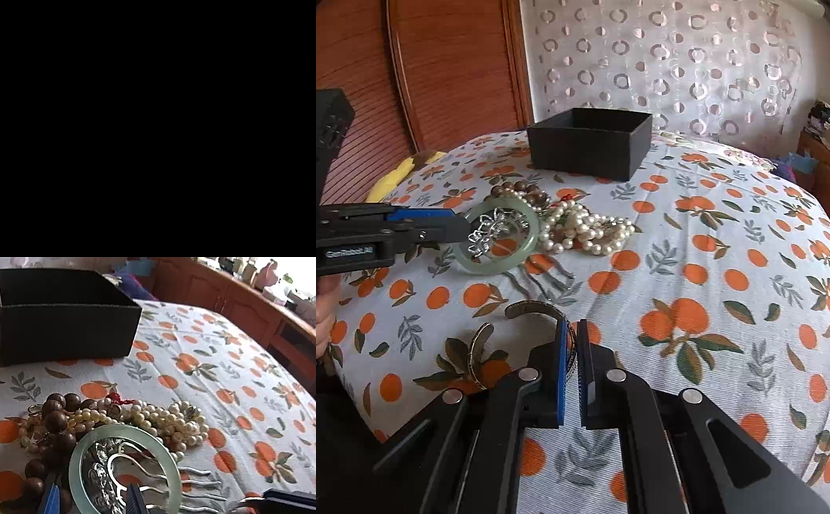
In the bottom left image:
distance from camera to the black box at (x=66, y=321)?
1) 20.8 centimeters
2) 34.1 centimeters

1

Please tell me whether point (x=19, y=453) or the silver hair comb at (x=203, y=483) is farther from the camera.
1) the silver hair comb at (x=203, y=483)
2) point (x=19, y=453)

1

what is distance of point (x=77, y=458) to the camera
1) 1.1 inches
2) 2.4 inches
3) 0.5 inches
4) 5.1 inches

4

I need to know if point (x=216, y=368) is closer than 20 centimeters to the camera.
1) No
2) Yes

1

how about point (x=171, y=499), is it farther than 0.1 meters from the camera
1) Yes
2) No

1

